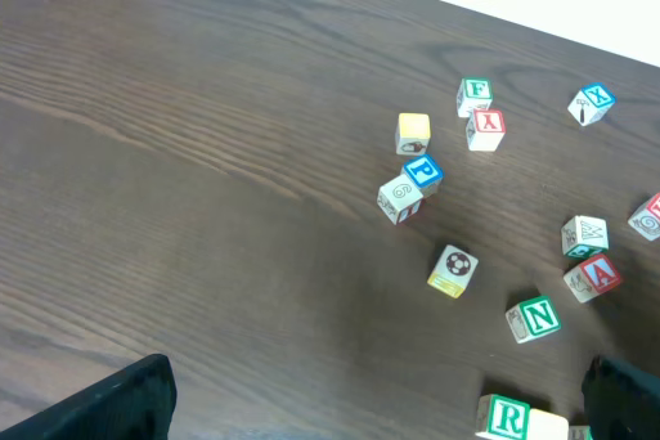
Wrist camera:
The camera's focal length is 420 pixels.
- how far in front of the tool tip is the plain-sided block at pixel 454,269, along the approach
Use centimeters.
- 23.4 centimeters
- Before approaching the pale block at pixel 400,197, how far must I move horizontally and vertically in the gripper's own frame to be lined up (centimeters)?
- right by 2.2 centimeters, then down by 6.7 centimeters
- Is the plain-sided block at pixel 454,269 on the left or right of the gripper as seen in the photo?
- right
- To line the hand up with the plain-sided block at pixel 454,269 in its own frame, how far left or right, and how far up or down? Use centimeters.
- right by 6.7 centimeters, then down by 11.2 centimeters
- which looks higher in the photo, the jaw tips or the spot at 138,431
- the jaw tips
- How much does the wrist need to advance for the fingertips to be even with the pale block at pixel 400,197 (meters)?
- 0.285 meters
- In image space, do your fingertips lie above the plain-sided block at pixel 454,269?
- no
